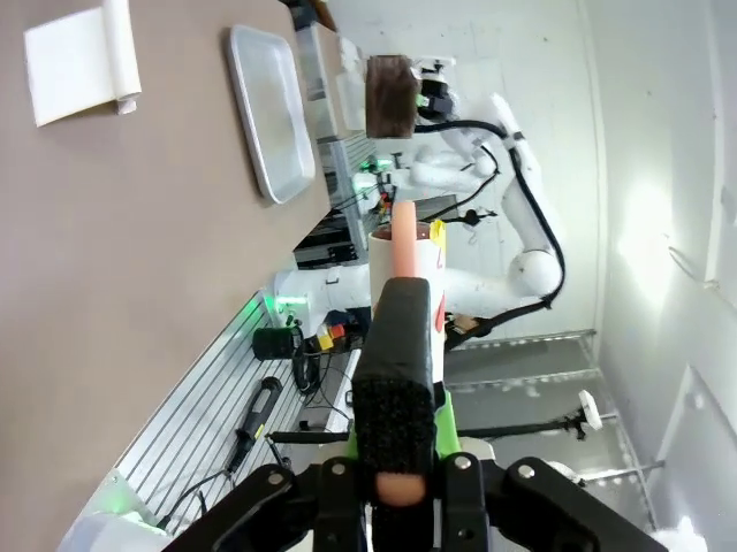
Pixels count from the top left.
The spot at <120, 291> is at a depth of 16 inches.
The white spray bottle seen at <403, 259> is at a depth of 7 inches.
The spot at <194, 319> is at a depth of 21 inches.
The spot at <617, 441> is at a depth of 115 inches.
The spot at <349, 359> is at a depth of 52 inches.
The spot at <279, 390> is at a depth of 38 inches.
